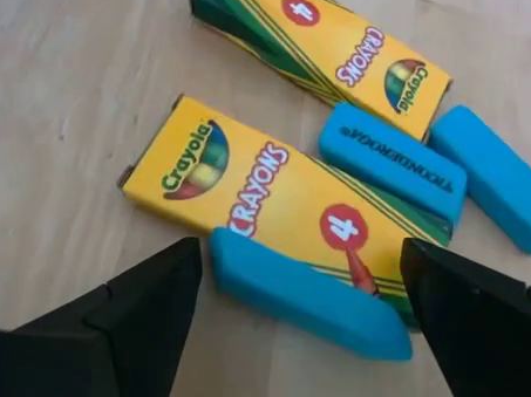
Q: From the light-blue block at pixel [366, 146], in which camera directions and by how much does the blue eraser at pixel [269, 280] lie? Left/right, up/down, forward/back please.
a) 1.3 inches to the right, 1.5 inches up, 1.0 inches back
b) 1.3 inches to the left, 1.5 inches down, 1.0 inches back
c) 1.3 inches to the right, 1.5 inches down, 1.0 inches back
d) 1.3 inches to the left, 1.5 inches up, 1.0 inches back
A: b)
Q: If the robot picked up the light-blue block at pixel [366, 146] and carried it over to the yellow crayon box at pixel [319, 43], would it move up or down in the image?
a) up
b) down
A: a)
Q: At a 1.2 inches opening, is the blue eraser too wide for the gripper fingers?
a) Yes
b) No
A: b)
